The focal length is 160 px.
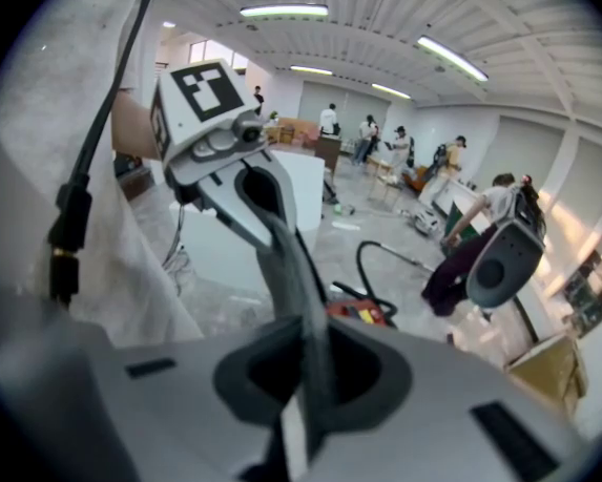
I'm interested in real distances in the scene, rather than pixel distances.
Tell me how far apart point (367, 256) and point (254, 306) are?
1.06 metres

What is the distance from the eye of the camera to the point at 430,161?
356.1 centimetres

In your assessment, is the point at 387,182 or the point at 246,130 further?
the point at 387,182

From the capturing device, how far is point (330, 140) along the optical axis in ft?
8.52

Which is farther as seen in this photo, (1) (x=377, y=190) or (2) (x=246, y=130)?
(1) (x=377, y=190)

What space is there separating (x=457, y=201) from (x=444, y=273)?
51.38 inches

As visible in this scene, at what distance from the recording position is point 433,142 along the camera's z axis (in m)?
3.33

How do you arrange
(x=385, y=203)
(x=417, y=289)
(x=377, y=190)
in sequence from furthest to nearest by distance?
1. (x=377, y=190)
2. (x=385, y=203)
3. (x=417, y=289)

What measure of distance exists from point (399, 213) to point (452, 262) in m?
1.62

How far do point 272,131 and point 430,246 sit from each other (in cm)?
631.9

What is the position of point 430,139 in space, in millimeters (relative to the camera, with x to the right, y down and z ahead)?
(3954, -3205, 3455)

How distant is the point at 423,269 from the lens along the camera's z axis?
134.8 cm

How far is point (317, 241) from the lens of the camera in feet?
4.99

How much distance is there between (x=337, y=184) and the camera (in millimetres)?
2812

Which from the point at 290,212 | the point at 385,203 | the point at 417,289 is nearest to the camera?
the point at 290,212

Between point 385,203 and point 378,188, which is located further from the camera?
point 378,188

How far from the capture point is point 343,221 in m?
1.85

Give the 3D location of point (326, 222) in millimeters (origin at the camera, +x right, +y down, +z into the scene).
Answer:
(288, -218, 1783)

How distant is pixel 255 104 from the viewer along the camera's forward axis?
12.8cm

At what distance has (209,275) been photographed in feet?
3.32

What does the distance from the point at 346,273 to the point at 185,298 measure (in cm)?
118.9

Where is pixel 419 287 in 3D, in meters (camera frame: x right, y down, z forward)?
(1.063, 0.426, 1.172)

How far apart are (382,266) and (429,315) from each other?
1.919 ft
